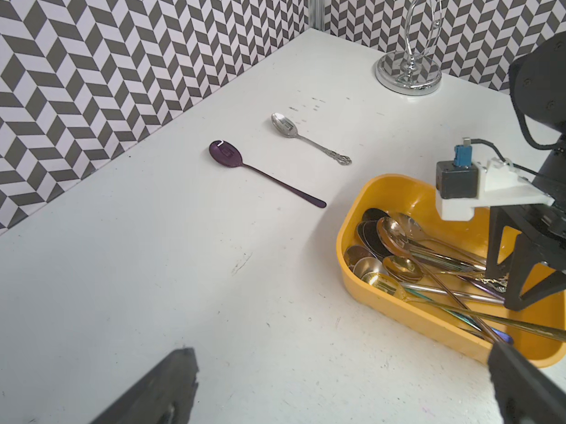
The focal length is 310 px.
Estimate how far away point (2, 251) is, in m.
0.401
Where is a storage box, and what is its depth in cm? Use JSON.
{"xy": [393, 193], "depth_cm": 42.9}
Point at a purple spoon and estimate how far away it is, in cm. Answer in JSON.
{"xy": [222, 151], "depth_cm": 50.2}
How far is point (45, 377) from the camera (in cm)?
31.1
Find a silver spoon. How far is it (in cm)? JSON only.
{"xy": [286, 128], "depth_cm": 54.5}
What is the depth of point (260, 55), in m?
0.731
